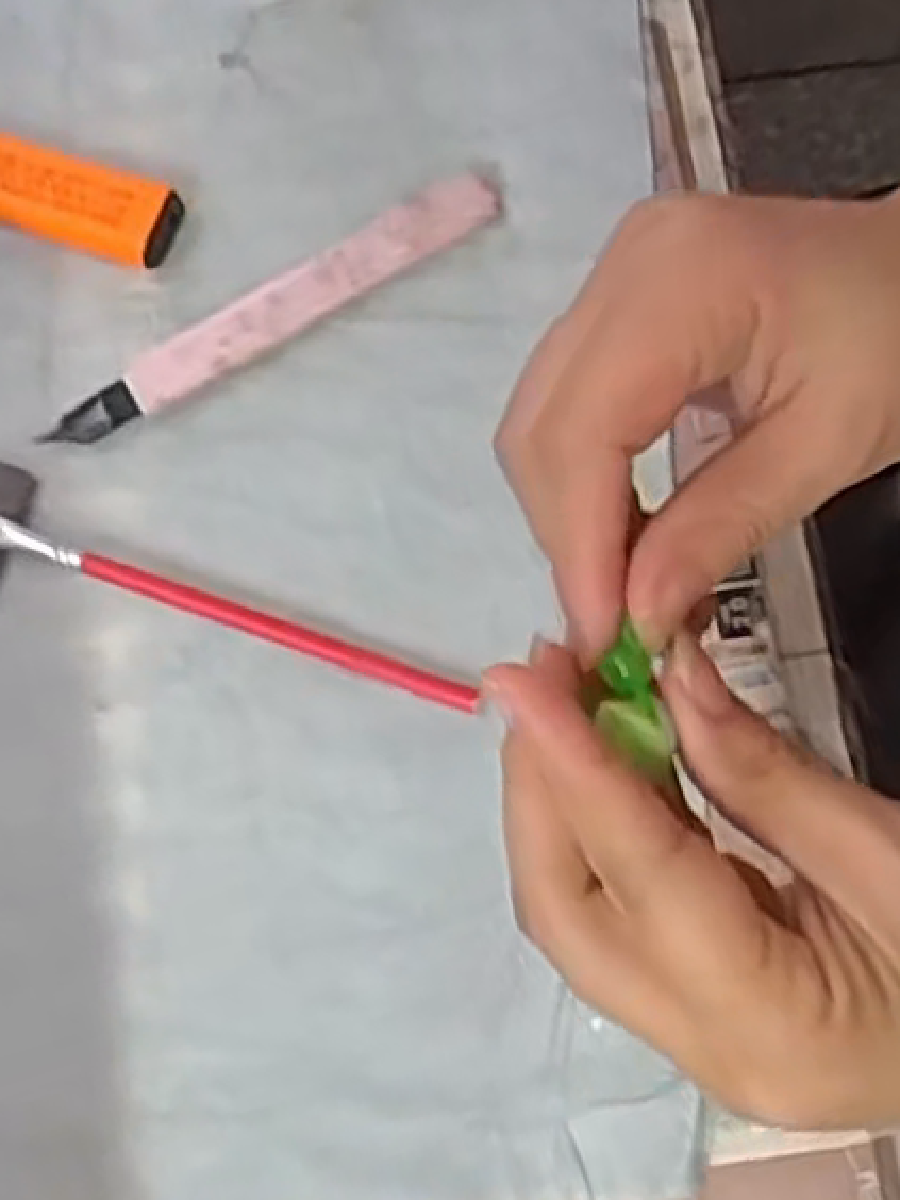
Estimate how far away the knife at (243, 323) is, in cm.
36.8
